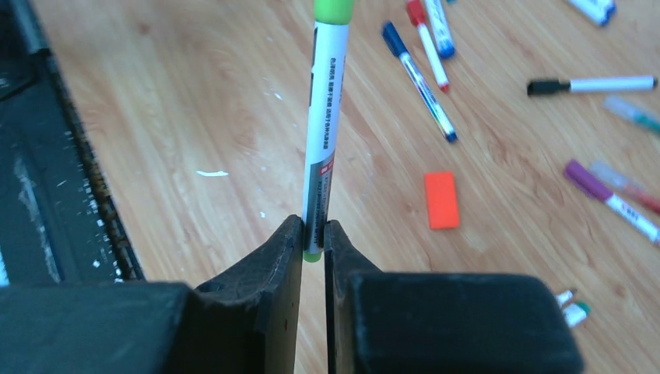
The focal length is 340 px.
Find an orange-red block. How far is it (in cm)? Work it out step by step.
Location: (438, 181)
Edges: (438, 173), (445, 228)
Apparent size = √((445 − 438)² + (228 − 173)²) = 55 px
Real size ≈ 4.9 cm
Distance from the camera = focal length × real size / apparent size = 340 × 4.9 / 55 = 30.3 cm
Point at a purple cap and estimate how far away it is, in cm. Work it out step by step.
Location: (576, 173)
Edges: (567, 165), (605, 199)
Apparent size = √((605 − 567)² + (199 − 165)²) = 51 px
Real size ≈ 4.1 cm
Distance from the camera = focal length × real size / apparent size = 340 × 4.1 / 51 = 27.3 cm
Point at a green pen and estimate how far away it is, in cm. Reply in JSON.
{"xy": [326, 93], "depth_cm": 10.3}
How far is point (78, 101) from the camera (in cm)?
39.3
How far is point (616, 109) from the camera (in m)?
0.293
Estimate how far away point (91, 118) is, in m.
0.385
